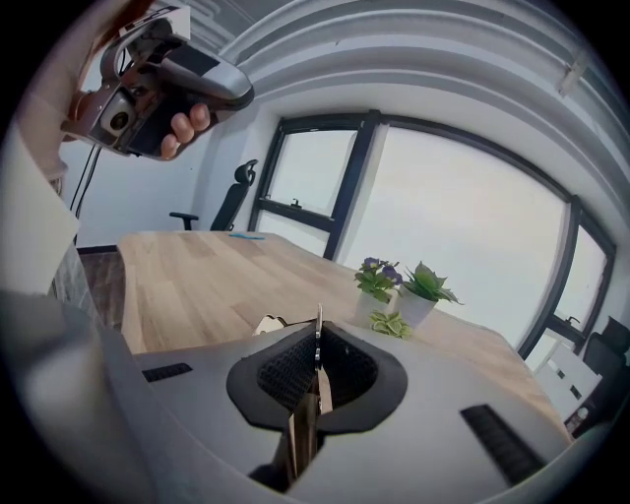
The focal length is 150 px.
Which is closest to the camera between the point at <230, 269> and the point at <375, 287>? The point at <375, 287>
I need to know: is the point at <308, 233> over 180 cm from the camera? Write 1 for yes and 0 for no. 0
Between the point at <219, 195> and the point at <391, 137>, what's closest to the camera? The point at <391, 137>
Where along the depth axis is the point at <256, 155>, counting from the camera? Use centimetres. Approx. 116.8 cm
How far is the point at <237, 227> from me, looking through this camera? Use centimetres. Approx. 131.1 cm
